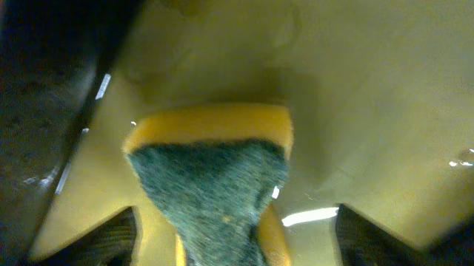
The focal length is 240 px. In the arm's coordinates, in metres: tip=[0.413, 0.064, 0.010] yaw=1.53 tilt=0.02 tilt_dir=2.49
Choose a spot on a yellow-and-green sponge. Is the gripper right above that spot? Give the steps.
Yellow-and-green sponge: at (211, 170)
Where the gripper would land: (235, 193)
Gap right in the image: about -0.008 m
Gap up in the image: about 0.027 m
Image right, in the arm's axes = (cos(yaw), sin(yaw)) = (cos(1.53), sin(1.53)) = (0.041, 0.999)
Image up, in the arm's axes = (-sin(yaw), cos(yaw)) = (-0.999, 0.041)
Move = gap right * image right + gap up * image up = -0.008 * (0.041, 0.999) + 0.027 * (-0.999, 0.041) = (-0.027, -0.007) m
Goal = tip + move = (0.413, 0.064) + (-0.027, -0.007) = (0.386, 0.057) m
Length of the move = sqrt((-0.027)^2 + (-0.007)^2) = 0.028 m
Lined up (within 0.02 m)? 0.028 >= 0.02, so no
